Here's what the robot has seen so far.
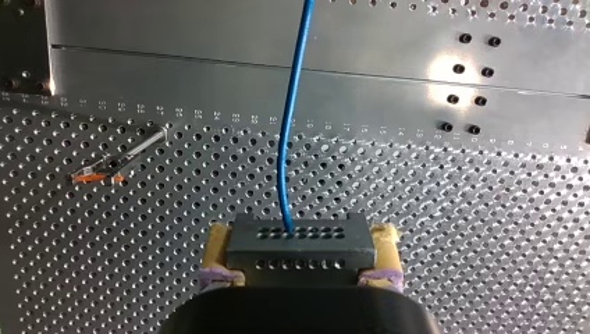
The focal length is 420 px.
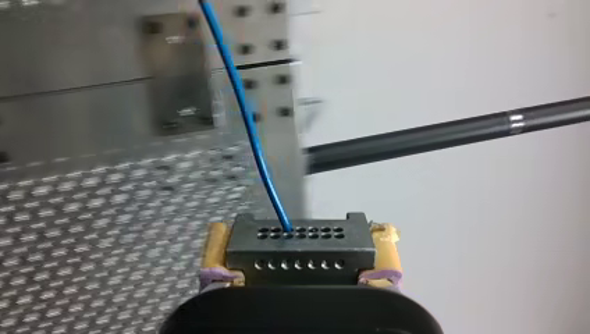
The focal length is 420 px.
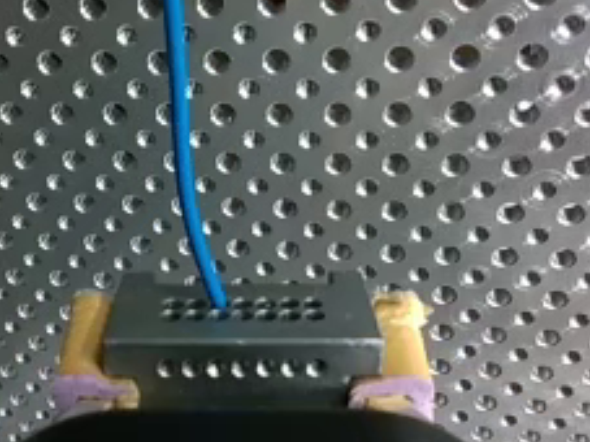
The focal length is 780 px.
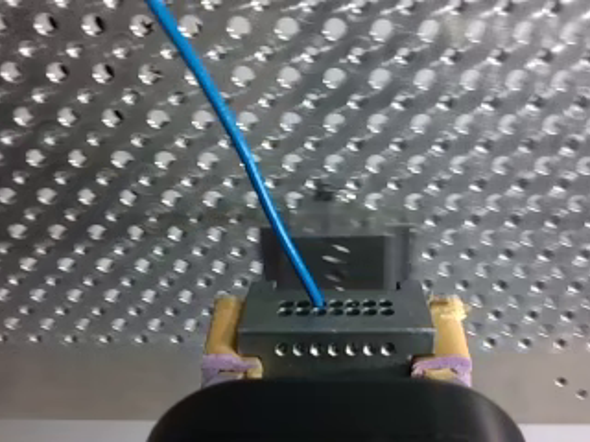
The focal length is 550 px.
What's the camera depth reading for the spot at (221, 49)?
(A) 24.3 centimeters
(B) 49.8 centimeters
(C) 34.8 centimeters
(A)
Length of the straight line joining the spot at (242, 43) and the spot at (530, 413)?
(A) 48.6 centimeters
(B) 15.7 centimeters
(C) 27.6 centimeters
(C)
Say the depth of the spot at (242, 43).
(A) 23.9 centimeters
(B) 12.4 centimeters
(A)
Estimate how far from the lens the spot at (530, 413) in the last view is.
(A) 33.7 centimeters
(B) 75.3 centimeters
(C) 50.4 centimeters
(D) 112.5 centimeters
(A)
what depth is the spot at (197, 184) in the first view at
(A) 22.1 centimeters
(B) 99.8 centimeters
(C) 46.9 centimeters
(C)
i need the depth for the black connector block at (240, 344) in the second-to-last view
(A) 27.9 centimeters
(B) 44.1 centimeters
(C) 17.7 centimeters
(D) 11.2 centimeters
(D)
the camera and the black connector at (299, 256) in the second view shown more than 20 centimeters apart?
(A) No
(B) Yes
(A)
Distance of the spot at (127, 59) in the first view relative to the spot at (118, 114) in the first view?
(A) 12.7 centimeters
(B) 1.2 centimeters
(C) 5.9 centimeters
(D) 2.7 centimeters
(C)
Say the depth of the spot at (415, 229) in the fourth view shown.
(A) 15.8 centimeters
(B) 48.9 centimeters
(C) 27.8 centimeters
(C)
